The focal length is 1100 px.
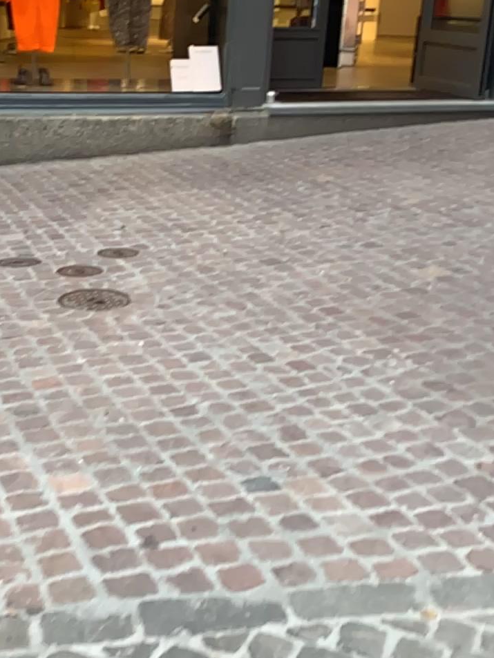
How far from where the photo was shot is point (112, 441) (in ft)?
9.91

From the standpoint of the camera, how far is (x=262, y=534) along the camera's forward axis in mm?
2558

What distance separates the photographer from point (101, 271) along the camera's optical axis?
4680mm

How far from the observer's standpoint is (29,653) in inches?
82.0

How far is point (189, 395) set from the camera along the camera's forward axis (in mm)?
3352

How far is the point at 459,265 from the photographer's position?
4.77 meters

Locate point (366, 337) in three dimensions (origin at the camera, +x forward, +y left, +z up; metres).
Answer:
(3.88, -0.41, -0.03)

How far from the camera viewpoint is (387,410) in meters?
3.27

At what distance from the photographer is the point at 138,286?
4.46 metres

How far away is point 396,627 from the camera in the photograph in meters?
2.23
